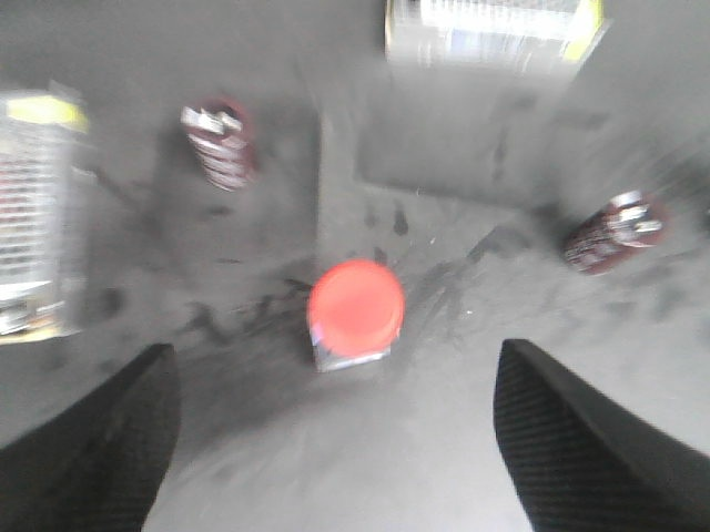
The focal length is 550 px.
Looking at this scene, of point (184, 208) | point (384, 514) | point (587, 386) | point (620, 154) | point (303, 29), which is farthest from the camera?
point (303, 29)

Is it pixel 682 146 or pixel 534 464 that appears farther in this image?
pixel 682 146

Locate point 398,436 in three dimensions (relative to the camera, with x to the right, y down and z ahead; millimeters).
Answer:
(29, 100, 283)

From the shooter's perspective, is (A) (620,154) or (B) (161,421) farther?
(A) (620,154)

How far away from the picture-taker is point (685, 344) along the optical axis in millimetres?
303

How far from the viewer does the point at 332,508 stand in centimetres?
27.1

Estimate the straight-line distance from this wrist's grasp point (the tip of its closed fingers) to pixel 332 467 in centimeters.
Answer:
17.7

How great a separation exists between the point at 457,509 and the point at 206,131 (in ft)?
0.743

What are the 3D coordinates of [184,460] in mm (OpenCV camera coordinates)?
(-78, 109, 276)

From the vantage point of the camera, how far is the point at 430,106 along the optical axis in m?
0.350

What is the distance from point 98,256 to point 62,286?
31mm

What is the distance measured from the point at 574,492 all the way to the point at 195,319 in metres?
0.241

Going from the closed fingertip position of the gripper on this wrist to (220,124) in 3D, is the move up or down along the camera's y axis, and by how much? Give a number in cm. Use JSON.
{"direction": "up", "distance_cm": 9.0}

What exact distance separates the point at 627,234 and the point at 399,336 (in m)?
0.124

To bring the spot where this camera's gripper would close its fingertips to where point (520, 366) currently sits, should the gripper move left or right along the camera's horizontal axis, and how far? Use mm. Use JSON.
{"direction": "right", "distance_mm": 34}

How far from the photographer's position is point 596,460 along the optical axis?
8.1cm

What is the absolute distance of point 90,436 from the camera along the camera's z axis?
80mm

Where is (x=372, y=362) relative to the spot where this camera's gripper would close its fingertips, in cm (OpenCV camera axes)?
(1.6, 3.5, 17.4)

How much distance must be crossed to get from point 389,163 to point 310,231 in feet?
0.215

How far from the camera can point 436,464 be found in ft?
0.915

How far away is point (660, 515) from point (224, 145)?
25.0 cm

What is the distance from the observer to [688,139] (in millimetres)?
348

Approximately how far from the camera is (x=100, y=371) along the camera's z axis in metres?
0.288

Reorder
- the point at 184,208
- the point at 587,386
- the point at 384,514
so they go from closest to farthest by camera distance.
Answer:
the point at 587,386 → the point at 384,514 → the point at 184,208

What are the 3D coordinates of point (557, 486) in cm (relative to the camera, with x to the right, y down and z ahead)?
(3.6, 4.1, 9.3)

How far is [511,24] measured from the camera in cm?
32.9

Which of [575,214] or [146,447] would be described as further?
[575,214]
